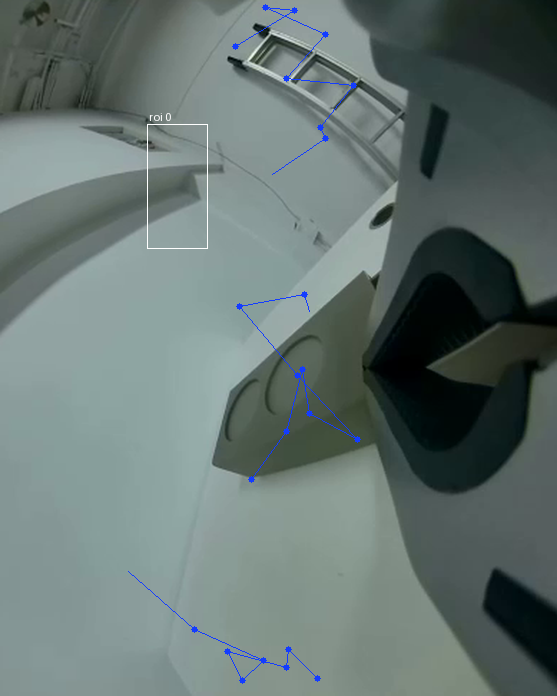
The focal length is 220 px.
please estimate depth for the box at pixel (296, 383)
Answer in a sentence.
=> The photo places the box at pixel (296, 383) at a depth of 191 mm.
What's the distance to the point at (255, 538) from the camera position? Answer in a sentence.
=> The point at (255, 538) lies at roughly 196 mm from the camera.
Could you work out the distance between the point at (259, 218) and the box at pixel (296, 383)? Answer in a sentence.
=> The Euclidean distance from the point at (259, 218) to the box at pixel (296, 383) measures 1686 mm.
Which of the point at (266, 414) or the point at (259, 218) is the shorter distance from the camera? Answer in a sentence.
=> From the camera's viewpoint, the closer of the point at (266, 414) and the point at (259, 218) is the point at (266, 414).
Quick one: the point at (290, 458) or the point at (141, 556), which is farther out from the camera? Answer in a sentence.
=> Of the point at (141, 556) and the point at (290, 458), the one sitting further away is the point at (141, 556).
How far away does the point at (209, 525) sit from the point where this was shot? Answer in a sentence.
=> The camera depth at the point at (209, 525) is 286 mm.
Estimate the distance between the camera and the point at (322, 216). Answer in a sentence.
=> Relative to the camera, the point at (322, 216) sits at a depth of 1813 mm.
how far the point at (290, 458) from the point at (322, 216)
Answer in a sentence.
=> The 3D distance between the point at (290, 458) and the point at (322, 216) comes to 2107 mm.
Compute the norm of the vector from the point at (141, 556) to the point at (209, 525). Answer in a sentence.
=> In the real scene, the point at (141, 556) and the point at (209, 525) are separated by 151 mm, point to point.
